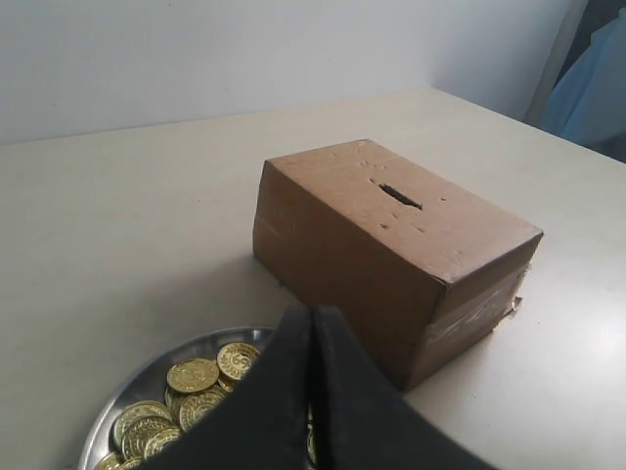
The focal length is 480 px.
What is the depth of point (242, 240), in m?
0.487
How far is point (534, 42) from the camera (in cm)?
125.3
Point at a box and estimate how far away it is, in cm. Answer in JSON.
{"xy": [362, 230], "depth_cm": 33.8}
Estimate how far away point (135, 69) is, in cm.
64.7
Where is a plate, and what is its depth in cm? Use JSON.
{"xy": [147, 384], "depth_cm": 31.7}
